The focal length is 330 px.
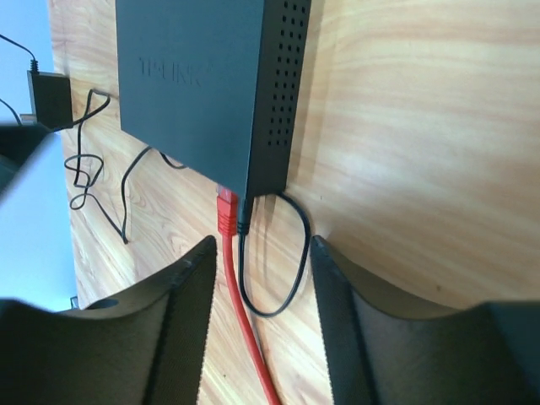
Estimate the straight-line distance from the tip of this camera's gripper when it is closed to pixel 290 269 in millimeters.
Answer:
30

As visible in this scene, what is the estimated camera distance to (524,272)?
0.308ft

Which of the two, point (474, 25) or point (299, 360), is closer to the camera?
point (474, 25)

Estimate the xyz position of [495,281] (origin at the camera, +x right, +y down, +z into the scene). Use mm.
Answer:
(71, 25, 100)

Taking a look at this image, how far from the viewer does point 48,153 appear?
0.577 metres

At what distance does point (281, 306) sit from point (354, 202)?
0.075m

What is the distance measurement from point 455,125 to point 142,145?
0.254 m

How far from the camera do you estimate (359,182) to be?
131 millimetres

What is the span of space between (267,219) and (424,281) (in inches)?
3.36

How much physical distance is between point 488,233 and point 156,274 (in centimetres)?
10.3

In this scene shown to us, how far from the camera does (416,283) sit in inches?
4.72

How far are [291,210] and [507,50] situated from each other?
0.102m

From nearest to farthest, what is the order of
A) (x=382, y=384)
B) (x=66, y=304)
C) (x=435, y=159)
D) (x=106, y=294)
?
(x=382, y=384) → (x=435, y=159) → (x=106, y=294) → (x=66, y=304)

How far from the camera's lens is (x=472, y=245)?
0.103 metres

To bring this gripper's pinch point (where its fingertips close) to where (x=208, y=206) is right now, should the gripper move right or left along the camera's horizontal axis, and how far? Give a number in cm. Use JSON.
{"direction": "left", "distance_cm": 3.8}

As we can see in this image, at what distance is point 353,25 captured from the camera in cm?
12.2

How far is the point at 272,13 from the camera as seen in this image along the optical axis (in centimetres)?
12.3

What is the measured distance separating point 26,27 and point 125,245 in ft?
1.318

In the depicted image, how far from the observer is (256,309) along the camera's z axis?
197mm

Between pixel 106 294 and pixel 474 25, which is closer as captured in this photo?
pixel 474 25

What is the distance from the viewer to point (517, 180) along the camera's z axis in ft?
0.301

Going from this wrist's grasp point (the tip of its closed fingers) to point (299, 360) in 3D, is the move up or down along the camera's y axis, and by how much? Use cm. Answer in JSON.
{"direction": "down", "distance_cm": 6.7}

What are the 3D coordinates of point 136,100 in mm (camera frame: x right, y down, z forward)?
(-88, -68, 221)

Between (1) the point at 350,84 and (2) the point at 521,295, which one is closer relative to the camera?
(2) the point at 521,295

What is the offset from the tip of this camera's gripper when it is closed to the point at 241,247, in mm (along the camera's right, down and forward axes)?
(-12, 5, 31)

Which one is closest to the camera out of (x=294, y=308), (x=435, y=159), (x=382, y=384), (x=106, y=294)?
(x=382, y=384)

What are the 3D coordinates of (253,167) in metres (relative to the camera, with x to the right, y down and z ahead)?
(-0.006, -0.015, 0.145)
